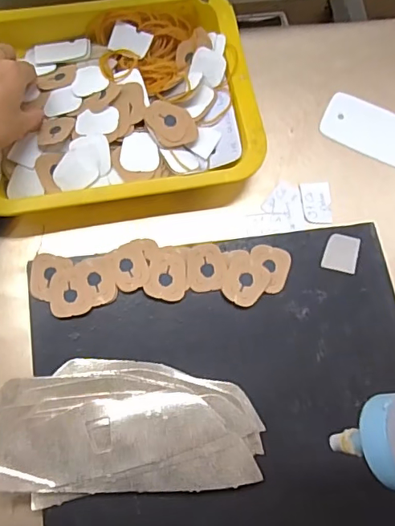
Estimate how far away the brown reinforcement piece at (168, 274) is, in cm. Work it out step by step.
Opposite edges: (166, 246), (166, 301)
Physical span: about 4.5 cm
Span in the image = 301 - 246 = 55 px
Focal length: about 490 px
Depth = focal length * physical span / span in the image = 490 * 4.5 / 55 = 40.1 cm
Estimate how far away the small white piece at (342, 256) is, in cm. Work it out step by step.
Opposite edges: (344, 234), (336, 271)
Physical span: about 3.2 cm
Span in the image = sqrt((344 - 336)^2 + (271 - 234)^2) = 38 px
Depth = focal length * physical span / span in the image = 490 * 3.2 / 38 = 41.3 cm
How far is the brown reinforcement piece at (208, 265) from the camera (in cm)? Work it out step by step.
Opposite edges: (206, 243), (206, 292)
Physical span: about 4.1 cm
Span in the image = 292 - 243 = 49 px
Depth = focal length * physical span / span in the image = 490 * 4.1 / 49 = 41.0 cm
